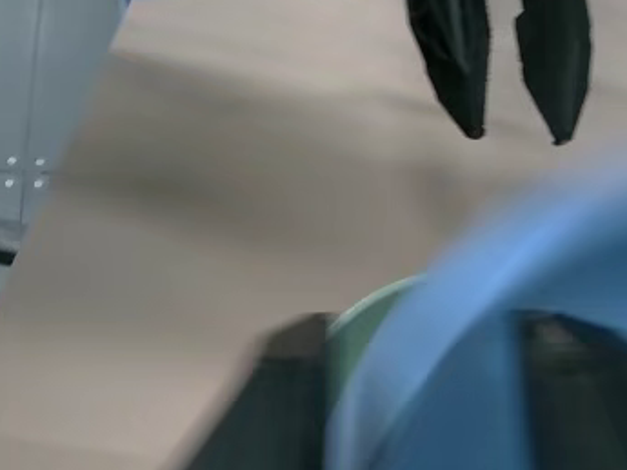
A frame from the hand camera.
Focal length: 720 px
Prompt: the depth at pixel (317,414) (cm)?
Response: Maybe 7.2 cm.

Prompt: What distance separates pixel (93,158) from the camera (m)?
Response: I'd estimate 0.311 m.

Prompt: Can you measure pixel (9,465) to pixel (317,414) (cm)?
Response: 20.6 cm or so.

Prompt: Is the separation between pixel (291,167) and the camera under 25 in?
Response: yep

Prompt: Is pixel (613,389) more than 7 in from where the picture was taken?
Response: nope

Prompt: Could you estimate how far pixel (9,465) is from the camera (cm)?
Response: 24.2 cm.

